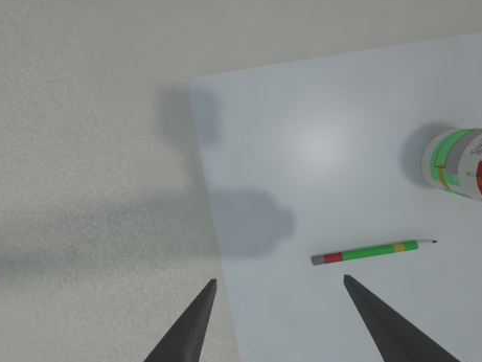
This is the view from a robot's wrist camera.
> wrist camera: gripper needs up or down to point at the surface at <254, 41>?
Up from the camera's view.
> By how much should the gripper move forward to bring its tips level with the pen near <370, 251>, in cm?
About 9.9 cm.
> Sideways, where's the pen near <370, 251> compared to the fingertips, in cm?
9.4 cm to the right to line up with the pen near <370, 251>.
